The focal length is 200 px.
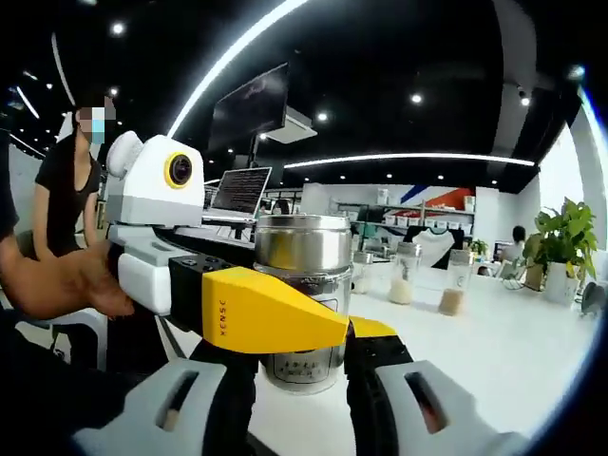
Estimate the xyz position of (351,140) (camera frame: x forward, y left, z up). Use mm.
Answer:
(4020, -1072, 1915)

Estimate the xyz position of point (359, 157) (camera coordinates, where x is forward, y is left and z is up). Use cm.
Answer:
(402.1, -123.8, 151.3)

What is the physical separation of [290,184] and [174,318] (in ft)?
20.219

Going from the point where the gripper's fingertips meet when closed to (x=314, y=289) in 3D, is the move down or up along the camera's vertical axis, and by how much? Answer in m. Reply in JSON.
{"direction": "up", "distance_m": 0.032}

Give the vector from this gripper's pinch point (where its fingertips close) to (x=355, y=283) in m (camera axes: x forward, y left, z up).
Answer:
(0.263, -0.099, -0.060)

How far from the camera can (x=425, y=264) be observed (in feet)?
3.431

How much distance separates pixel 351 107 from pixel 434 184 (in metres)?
3.205

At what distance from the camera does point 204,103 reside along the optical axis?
9.713 ft

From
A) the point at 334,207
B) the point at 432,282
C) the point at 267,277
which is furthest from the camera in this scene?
the point at 334,207

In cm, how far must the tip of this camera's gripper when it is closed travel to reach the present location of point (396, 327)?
18.8

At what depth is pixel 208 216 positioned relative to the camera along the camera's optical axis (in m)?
0.660

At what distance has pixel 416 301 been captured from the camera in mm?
356

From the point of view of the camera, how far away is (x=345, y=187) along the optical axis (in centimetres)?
580.7

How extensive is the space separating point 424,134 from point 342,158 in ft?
6.325

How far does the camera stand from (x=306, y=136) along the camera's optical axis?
3.347m

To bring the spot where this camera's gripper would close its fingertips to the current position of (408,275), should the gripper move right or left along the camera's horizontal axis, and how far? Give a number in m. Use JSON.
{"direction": "right", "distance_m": 0.189}

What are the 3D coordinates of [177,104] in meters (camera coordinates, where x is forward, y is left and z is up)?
(2.777, 2.419, 2.392)

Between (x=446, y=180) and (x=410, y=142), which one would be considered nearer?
(x=410, y=142)

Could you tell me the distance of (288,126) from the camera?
303.6cm

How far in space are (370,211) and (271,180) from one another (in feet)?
8.170

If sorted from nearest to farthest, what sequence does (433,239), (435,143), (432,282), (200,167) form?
1. (200,167)
2. (432,282)
3. (433,239)
4. (435,143)

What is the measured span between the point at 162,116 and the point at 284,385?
4957 millimetres

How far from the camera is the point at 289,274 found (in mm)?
75

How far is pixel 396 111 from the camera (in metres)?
2.633

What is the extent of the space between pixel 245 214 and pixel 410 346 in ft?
2.473

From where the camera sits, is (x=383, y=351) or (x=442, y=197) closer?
(x=383, y=351)
